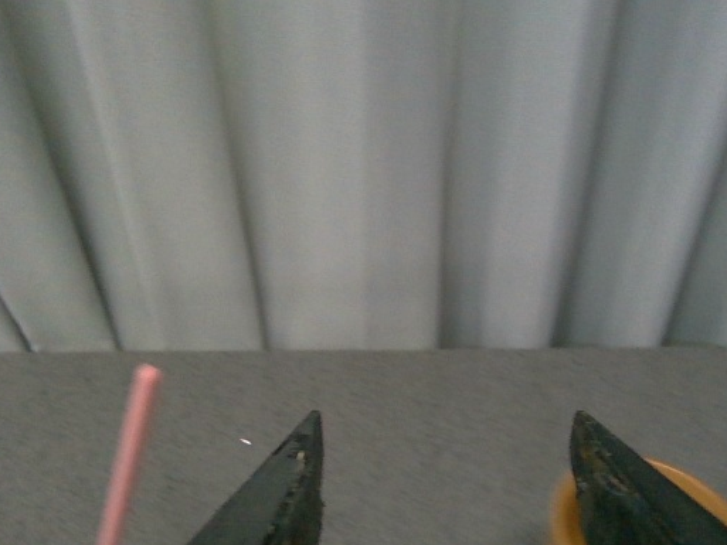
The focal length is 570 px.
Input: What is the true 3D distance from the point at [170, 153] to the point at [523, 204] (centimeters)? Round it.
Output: 29 centimeters
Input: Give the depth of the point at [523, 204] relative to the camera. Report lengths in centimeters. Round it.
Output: 48 centimeters
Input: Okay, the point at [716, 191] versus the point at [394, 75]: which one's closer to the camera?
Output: the point at [394, 75]
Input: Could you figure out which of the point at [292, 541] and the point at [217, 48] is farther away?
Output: the point at [217, 48]
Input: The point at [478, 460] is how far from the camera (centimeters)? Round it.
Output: 43 centimeters
